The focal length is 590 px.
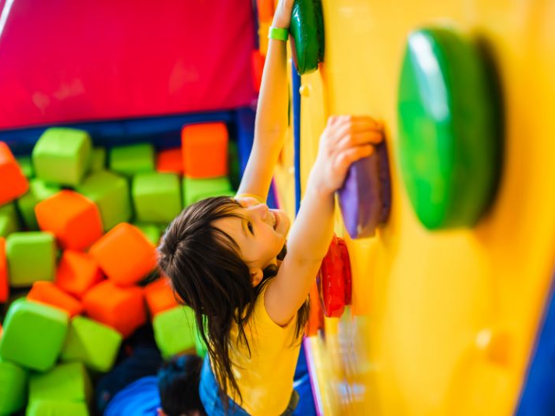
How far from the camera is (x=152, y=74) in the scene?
180 cm

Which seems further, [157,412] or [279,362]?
[157,412]

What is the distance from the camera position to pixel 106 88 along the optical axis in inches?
70.6

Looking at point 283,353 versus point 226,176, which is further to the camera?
point 226,176

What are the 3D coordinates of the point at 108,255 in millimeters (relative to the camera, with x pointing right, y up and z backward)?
(-472, -133, -1670)

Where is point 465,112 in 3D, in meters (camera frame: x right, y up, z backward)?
(0.09, 0.05, -0.29)

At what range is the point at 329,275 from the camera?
2.42ft

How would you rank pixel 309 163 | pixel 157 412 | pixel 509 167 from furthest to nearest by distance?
pixel 157 412 > pixel 309 163 > pixel 509 167

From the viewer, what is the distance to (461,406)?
402 mm

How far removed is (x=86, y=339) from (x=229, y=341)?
0.89 metres

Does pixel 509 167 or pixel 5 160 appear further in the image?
pixel 5 160

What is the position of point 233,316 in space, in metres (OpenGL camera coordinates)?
(-0.06, -0.14, -0.74)

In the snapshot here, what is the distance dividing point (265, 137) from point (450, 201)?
602 millimetres

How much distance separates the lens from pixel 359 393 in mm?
748

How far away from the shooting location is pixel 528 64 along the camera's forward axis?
0.91 ft

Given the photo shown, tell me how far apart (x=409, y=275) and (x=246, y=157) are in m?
1.29

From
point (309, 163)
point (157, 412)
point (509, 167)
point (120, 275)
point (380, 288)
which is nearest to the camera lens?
point (509, 167)

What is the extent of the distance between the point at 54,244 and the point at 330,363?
1.00 metres

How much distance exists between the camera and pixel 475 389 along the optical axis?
376 mm

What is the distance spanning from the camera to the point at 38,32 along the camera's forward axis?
171cm

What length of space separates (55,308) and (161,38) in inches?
32.4

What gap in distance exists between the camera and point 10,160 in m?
1.69

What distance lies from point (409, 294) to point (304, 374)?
2.70 feet
